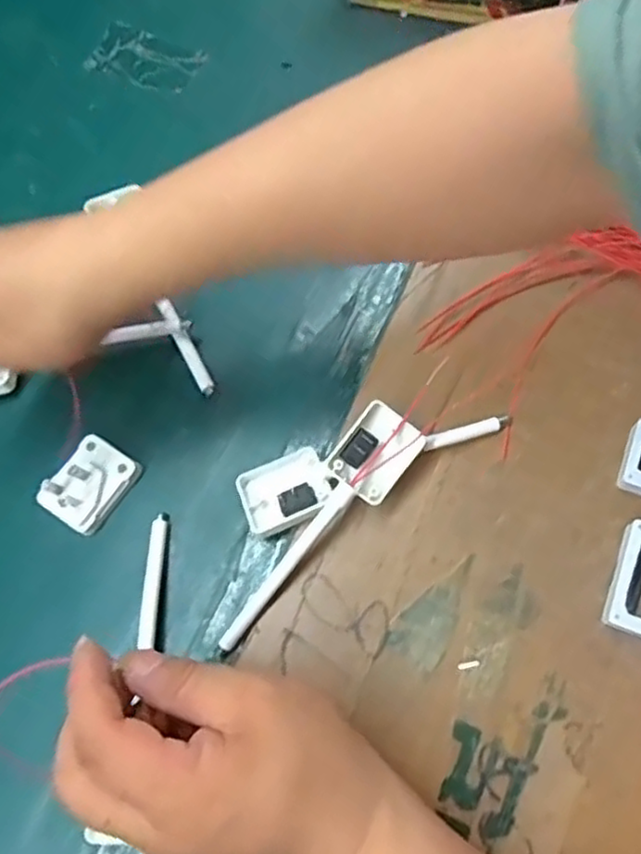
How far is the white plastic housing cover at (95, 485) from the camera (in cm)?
39.0
